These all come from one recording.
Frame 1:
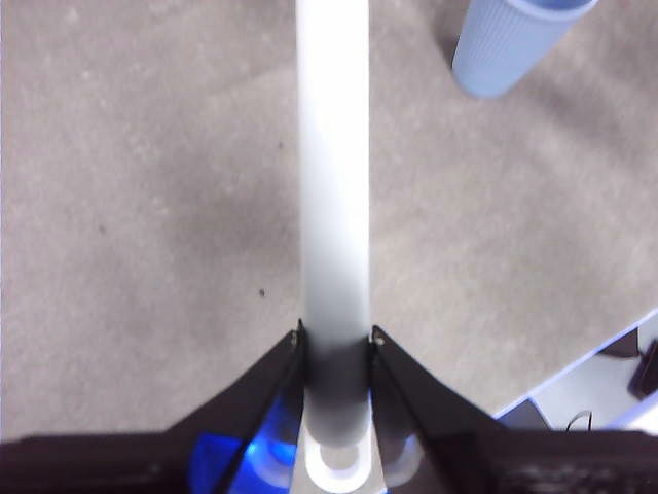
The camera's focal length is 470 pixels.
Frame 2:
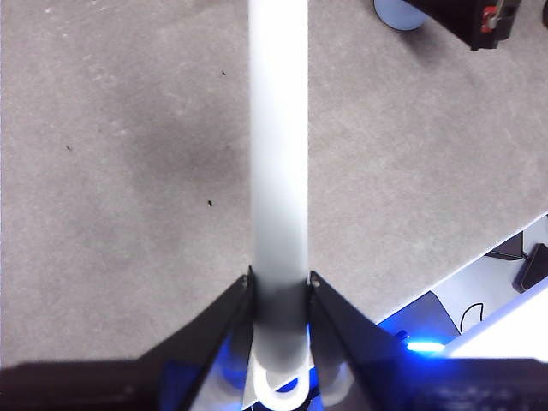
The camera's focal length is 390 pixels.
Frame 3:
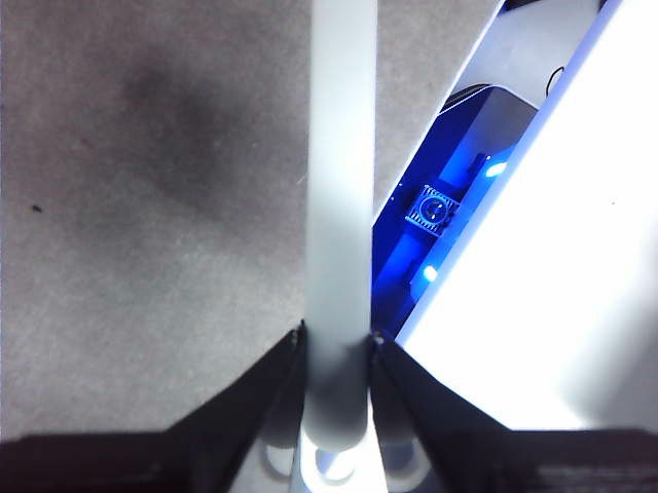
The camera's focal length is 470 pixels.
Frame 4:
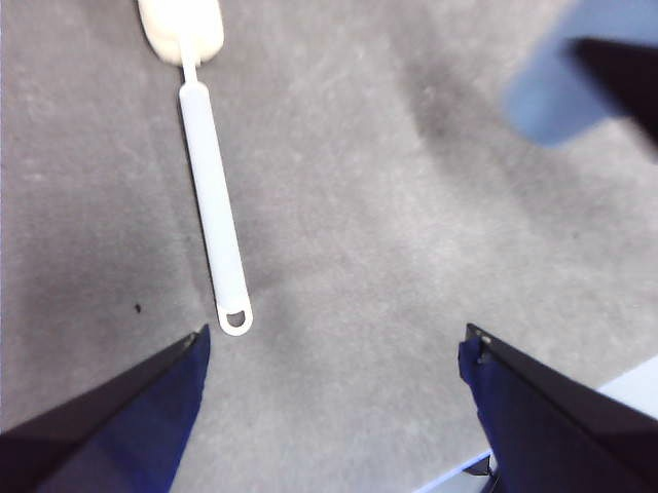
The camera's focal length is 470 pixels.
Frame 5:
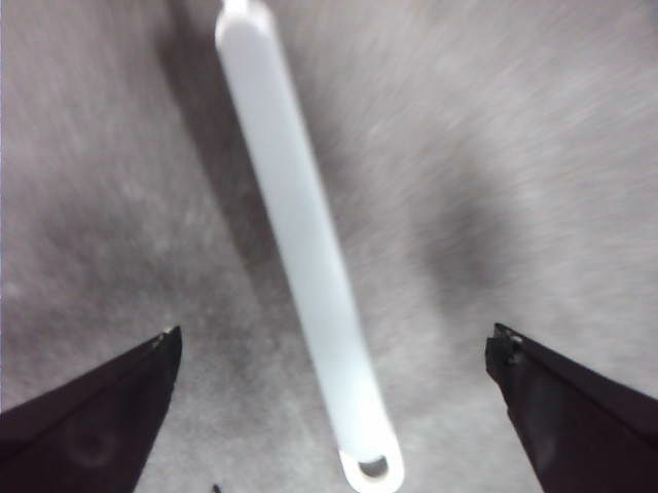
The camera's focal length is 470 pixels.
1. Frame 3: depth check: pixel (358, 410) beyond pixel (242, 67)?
No.
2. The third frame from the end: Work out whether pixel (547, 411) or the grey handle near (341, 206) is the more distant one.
Pixel (547, 411).
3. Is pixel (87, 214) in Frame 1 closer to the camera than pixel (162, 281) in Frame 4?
No.
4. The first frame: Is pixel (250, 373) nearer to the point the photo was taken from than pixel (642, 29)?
Yes.
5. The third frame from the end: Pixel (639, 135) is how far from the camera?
24.5 centimetres.
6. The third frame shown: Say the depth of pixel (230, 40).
23.3 centimetres.
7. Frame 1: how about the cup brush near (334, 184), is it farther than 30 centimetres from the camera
No.
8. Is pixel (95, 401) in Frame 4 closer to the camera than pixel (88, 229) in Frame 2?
Yes.
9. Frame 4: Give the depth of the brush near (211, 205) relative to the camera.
28.7 centimetres.
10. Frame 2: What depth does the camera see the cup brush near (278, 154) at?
11.5 centimetres.
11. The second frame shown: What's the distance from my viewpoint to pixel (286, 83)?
11.3 centimetres.
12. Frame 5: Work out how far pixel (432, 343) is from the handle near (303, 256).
5.6 centimetres.
